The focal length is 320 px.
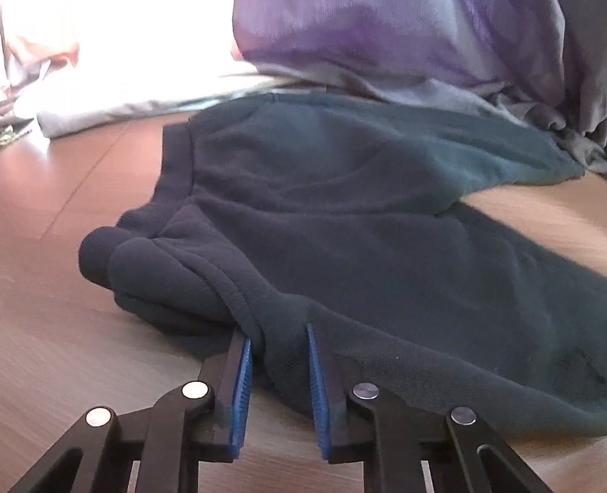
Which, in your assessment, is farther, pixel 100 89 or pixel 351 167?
pixel 100 89

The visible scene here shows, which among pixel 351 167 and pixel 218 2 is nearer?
pixel 351 167

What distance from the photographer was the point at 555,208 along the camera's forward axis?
10.91 inches

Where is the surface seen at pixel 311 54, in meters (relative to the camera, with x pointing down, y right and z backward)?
(-0.250, 0.014, -0.373)

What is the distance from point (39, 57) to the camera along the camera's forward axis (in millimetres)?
287

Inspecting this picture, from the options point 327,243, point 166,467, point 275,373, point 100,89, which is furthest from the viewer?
point 100,89

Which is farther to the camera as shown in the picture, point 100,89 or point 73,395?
point 100,89

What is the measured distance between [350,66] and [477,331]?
36.3cm

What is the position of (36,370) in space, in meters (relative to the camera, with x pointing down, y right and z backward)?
(0.079, -0.169, -0.145)

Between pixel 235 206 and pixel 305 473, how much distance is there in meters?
0.164

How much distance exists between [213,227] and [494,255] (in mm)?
193

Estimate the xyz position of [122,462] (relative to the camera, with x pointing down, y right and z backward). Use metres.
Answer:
(0.052, -0.042, -0.056)

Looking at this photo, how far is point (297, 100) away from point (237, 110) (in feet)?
0.212

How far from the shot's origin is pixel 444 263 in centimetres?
19.7

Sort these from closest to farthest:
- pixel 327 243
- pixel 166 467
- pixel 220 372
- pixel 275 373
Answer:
pixel 166 467 < pixel 220 372 < pixel 275 373 < pixel 327 243

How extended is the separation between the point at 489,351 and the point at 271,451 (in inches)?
5.13

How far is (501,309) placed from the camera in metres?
0.177

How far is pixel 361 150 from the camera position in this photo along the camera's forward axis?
10.27 inches

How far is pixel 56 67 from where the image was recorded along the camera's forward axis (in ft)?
1.096

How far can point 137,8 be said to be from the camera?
287mm

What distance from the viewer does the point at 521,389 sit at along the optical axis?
0.130 m

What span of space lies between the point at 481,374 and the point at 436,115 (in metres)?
0.306

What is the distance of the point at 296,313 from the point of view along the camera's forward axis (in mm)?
138
